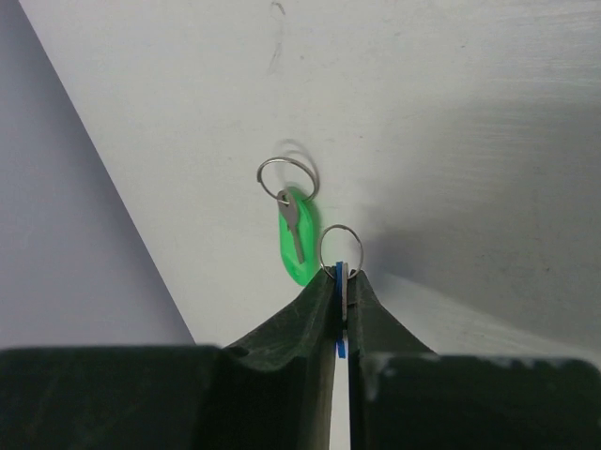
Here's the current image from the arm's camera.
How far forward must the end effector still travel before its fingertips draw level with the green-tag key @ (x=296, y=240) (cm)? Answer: 2.2 centimeters
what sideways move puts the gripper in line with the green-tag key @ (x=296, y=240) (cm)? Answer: left: 2.1 centimeters
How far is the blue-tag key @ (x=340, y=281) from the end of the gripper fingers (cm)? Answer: 2.3 centimeters
